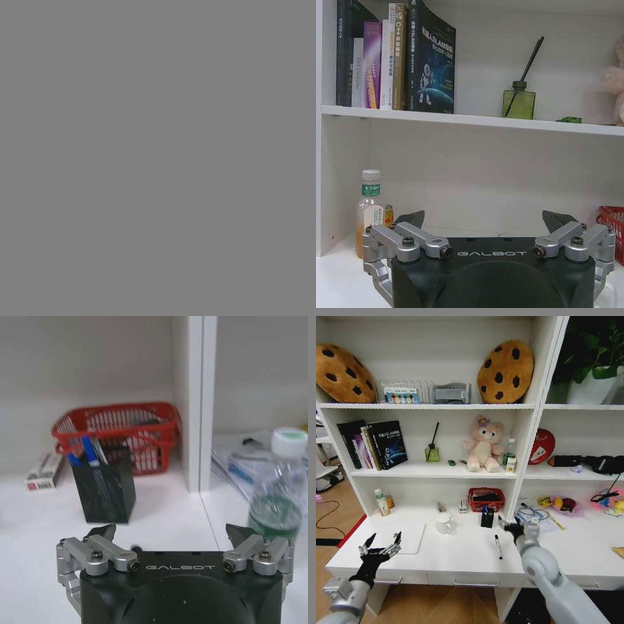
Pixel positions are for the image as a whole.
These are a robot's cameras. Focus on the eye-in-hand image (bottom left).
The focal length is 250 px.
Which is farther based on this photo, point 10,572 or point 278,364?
point 278,364

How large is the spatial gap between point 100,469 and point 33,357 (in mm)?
370

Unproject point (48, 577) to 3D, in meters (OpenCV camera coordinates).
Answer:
(-0.138, 0.140, 0.327)

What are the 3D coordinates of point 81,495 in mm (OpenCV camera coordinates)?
(-110, 40, 385)

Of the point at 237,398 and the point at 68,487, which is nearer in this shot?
the point at 68,487

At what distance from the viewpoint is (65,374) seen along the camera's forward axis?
576mm

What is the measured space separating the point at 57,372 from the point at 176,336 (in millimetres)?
282

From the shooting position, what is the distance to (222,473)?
20.23 inches

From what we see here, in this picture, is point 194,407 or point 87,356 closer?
point 194,407

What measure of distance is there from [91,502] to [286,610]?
0.950ft

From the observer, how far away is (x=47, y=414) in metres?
0.62

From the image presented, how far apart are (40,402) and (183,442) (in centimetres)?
36.2

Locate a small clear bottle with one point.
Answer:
(280, 487)

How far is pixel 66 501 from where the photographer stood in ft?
1.55

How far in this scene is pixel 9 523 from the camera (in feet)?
1.40

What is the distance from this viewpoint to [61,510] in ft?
1.47

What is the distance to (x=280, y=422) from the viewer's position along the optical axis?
0.66 meters

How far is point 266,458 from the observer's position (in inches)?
18.01
